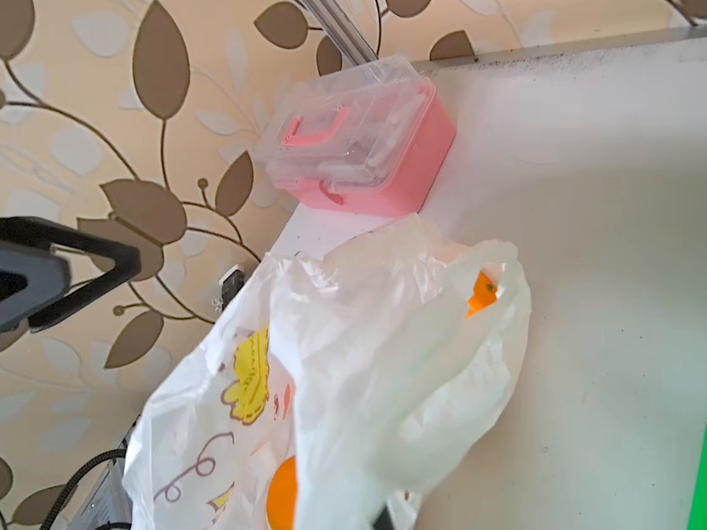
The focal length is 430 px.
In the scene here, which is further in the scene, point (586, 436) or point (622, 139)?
point (622, 139)

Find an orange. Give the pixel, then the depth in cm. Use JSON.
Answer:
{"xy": [283, 502], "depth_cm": 21.1}

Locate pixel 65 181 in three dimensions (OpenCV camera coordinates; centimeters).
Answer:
(-40.9, -11.2, 59.9)

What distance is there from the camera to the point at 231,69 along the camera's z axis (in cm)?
69.4

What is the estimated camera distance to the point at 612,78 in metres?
0.444

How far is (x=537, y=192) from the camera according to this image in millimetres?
436

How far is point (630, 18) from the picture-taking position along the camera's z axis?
1.425 ft

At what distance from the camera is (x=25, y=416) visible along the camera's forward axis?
64.8 cm

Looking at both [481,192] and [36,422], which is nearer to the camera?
[481,192]

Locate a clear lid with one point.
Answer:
(359, 158)

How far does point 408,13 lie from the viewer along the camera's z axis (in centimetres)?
59.3

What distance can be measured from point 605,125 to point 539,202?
0.095 m

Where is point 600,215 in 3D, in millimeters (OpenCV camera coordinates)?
(218, -41, 383)

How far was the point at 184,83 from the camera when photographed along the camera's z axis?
0.659 m

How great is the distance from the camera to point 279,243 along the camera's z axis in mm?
709

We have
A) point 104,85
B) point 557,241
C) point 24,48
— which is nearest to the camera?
point 557,241

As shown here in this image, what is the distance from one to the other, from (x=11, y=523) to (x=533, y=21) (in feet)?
3.287

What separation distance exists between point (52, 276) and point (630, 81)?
1.666ft

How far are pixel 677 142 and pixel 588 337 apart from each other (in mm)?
179
